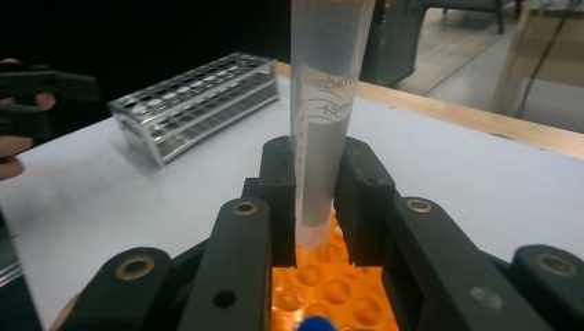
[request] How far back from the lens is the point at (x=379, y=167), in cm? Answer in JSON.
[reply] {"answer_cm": 8.3}
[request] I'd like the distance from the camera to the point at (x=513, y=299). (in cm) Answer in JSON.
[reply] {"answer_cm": 4.7}
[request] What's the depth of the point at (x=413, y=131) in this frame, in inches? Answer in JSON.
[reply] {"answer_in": 16.7}
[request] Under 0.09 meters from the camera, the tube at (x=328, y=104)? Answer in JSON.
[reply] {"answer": true}
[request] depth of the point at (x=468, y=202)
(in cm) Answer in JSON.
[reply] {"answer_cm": 31.3}
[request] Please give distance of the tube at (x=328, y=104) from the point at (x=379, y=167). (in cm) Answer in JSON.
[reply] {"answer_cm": 2.6}
